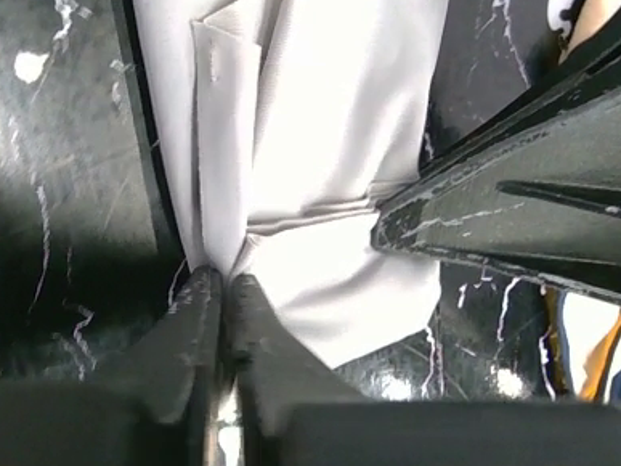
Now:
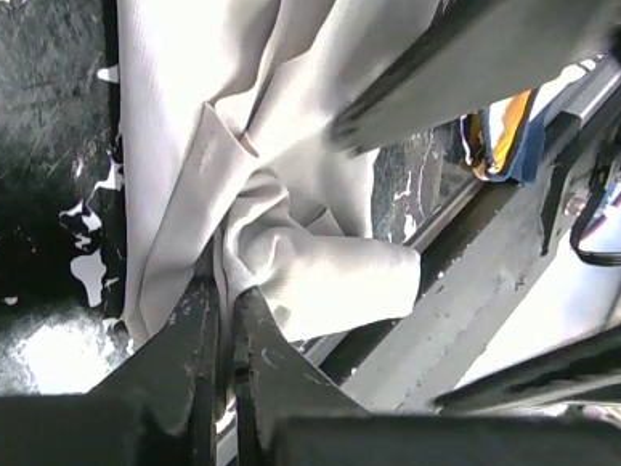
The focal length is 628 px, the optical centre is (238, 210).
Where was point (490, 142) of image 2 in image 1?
[573, 388]
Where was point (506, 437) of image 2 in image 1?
on the gripper
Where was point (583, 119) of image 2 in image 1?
out of view
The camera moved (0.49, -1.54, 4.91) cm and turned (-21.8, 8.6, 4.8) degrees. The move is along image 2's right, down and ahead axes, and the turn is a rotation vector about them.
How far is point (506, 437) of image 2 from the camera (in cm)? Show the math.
In image 1: it moves with the camera, so can't triangulate
Depth: about 3.3 cm
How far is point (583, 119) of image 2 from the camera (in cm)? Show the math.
In image 1: out of view, so can't triangulate
Depth: about 34.1 cm
